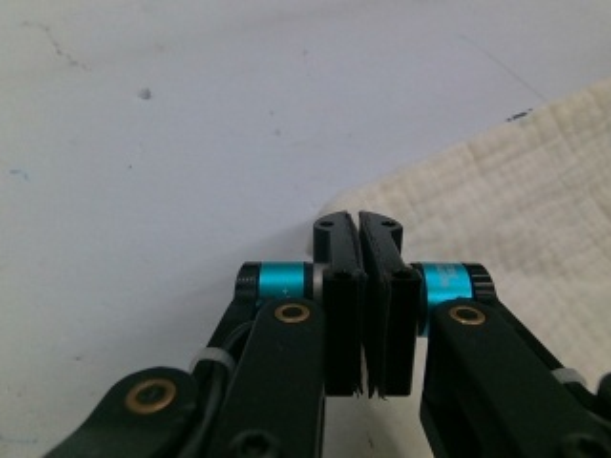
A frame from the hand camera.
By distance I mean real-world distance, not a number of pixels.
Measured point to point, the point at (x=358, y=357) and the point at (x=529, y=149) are 16.1 cm apart.
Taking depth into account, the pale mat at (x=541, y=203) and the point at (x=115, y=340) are 17.7 cm apart.
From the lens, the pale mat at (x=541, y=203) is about 18.1 cm away.
